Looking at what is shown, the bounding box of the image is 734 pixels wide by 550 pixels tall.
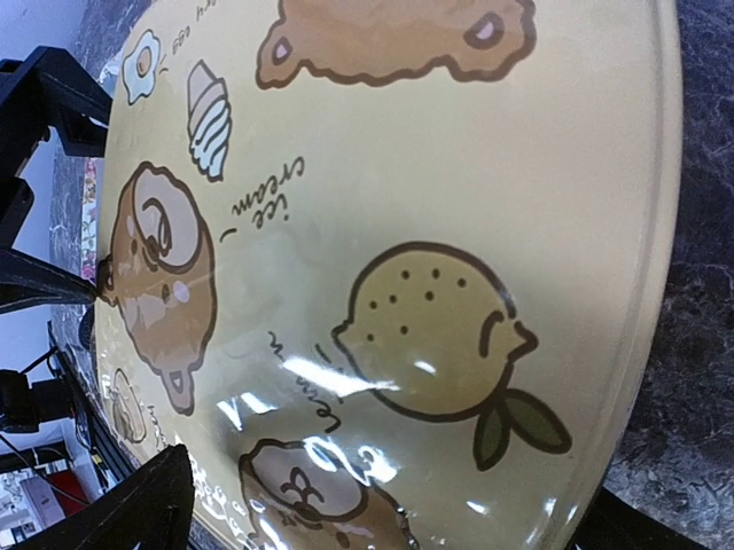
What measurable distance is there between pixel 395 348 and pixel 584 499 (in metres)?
0.043

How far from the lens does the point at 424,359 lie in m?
0.064

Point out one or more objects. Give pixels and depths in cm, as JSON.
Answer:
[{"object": "lid", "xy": [435, 173], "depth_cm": 6.1}]

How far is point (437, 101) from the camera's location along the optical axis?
6.0 cm

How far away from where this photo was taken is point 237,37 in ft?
0.279

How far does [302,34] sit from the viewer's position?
74 mm

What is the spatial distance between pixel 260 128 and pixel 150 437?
118 mm

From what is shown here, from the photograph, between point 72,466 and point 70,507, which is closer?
point 70,507

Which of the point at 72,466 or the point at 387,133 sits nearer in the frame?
the point at 387,133

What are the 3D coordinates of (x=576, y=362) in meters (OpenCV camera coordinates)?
(0.032, 0.013, 0.051)

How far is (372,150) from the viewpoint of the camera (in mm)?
67

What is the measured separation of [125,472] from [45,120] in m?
0.383

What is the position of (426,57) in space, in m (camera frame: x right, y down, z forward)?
(0.012, -0.038, 0.060)

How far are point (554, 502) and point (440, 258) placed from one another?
0.151 feet

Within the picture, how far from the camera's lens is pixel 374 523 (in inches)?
2.77

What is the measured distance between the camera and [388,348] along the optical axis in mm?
67

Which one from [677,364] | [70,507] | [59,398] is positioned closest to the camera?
[677,364]

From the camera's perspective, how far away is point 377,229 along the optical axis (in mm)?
67
